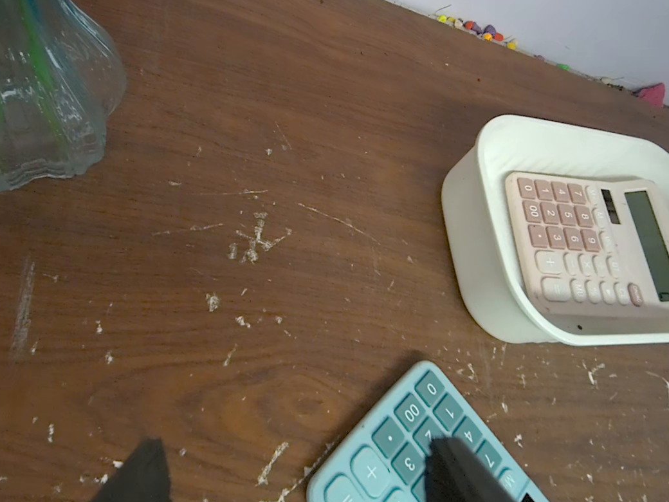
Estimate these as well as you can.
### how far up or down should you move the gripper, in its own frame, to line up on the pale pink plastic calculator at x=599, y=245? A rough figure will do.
down by 10 cm

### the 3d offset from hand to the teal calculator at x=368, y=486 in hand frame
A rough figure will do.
right by 4 cm, down by 15 cm and forward by 9 cm

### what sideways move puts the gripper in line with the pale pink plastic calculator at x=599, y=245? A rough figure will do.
right by 26 cm

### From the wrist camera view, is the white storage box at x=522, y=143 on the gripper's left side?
no

